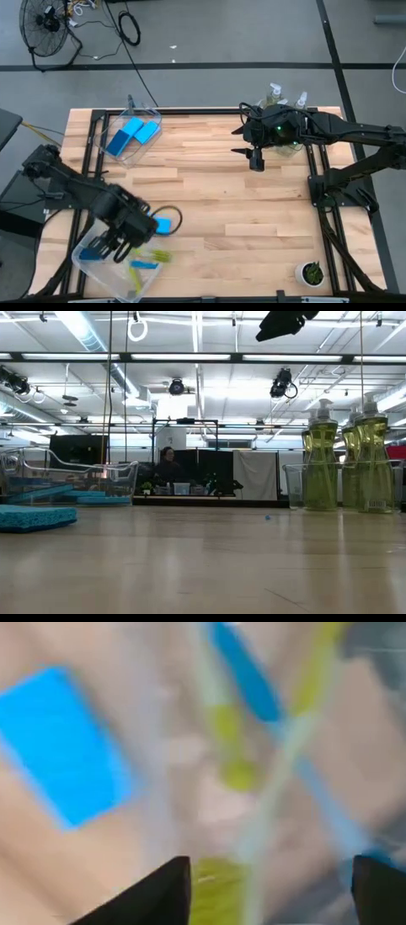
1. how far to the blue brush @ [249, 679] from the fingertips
approx. 0.186m
